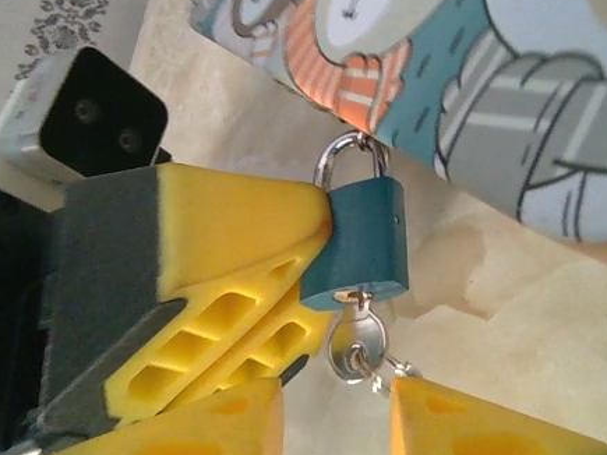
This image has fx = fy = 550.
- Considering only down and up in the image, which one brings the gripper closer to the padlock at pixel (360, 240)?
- Up.
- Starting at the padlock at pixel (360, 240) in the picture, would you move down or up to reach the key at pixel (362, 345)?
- Down.
